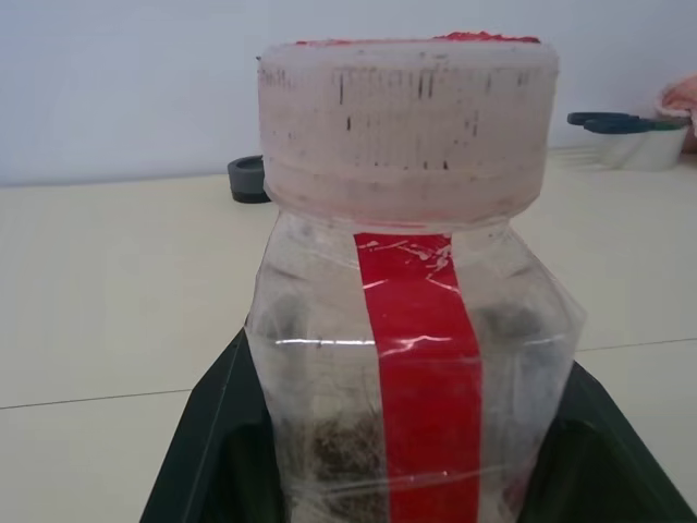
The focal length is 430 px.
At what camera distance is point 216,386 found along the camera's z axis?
70 mm

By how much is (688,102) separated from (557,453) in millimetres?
593

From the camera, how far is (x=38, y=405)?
22.1 centimetres

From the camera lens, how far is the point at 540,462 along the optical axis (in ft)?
0.22

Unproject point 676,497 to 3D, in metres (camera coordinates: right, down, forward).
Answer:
(0.044, 0.031, 0.057)

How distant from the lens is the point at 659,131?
475mm

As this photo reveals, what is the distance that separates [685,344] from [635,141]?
340mm

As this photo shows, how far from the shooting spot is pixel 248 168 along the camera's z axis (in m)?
0.48

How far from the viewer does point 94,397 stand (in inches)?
8.86

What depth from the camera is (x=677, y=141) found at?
1.580 feet

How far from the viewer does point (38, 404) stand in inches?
8.77

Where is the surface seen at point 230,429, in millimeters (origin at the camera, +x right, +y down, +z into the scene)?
(-17, 23, 60)

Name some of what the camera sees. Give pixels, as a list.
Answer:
- bottle (408, 328)
